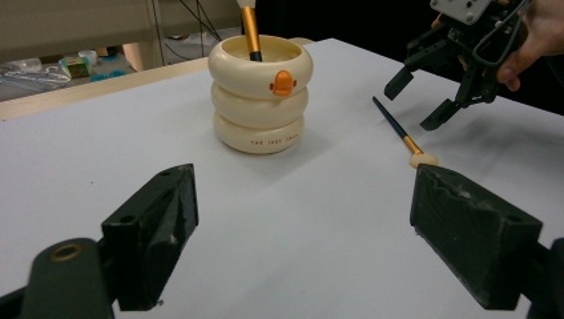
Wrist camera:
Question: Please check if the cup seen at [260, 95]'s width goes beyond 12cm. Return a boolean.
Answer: False

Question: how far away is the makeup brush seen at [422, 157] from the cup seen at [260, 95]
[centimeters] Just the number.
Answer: 19.6

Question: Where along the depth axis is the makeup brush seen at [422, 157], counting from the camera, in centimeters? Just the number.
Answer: 32.3

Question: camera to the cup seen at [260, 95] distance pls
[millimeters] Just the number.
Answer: 260

